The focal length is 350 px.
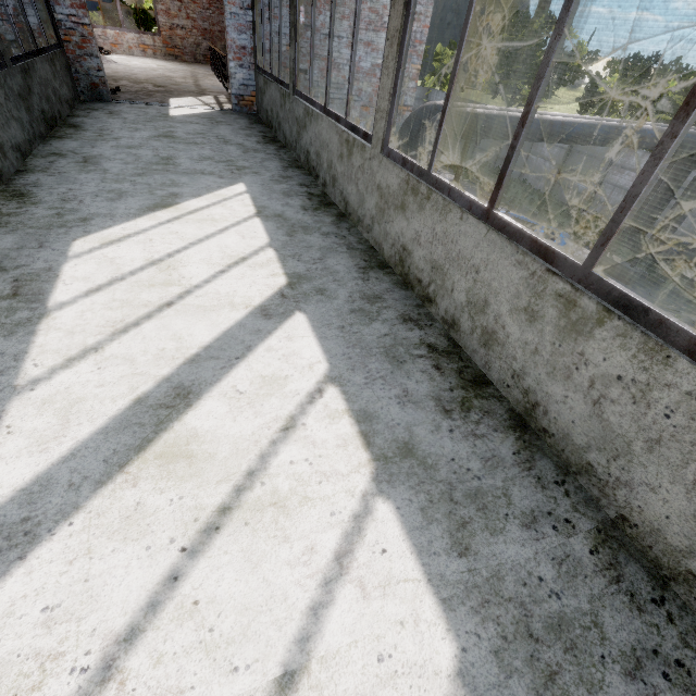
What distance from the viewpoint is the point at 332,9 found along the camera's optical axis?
364cm

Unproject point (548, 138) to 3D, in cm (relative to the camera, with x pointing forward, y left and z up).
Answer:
(880, -508, 530)

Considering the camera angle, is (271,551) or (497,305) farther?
(497,305)

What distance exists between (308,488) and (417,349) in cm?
122

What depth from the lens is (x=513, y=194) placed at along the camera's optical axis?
21547mm

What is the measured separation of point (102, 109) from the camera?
21.6 feet

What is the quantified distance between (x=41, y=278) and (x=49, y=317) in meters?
0.51

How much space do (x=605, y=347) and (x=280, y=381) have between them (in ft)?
5.35

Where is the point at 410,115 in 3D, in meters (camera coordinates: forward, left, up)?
(8.32, -1.50, 5.55)

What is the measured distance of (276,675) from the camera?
3.64 ft

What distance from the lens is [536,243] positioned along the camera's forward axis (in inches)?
71.6

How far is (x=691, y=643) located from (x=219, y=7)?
20.4 metres

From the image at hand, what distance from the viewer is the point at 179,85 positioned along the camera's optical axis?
9758mm

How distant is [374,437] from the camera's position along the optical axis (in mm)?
1824

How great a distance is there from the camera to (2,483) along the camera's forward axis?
4.73ft

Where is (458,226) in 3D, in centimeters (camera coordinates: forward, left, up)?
(232, -74, 81)

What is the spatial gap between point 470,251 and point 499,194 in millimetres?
370

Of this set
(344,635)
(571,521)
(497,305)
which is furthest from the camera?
(497,305)

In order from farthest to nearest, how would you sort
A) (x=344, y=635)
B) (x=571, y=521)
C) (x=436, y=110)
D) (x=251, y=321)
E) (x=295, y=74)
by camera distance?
(x=436, y=110), (x=295, y=74), (x=251, y=321), (x=571, y=521), (x=344, y=635)

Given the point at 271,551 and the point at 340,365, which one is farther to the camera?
the point at 340,365

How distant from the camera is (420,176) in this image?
2.66 metres

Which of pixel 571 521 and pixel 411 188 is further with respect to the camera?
pixel 411 188

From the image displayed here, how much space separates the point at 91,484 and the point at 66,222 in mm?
2810
